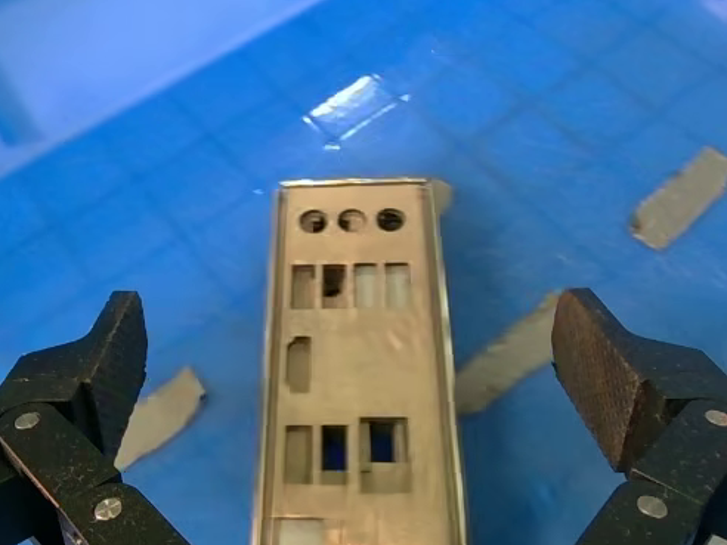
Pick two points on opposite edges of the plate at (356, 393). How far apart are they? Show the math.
Actual span ~ 4.5 cm
Edge pixels: (265, 380), (453, 372)
Span in pixels = sqrt((453 - 265)**2 + (380 - 372)**2) = 188 px
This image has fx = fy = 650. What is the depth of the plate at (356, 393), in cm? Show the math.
Depth = focal length * actual span / span in pixels = 650 * 4.5 / 188 = 15.6 cm
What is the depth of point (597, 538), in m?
0.079
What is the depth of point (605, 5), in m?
0.239
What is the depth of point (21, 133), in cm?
21.4
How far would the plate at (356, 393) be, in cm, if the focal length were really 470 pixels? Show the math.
Depth = focal length * actual span / span in pixels = 470 * 4.5 / 188 = 11.2 cm
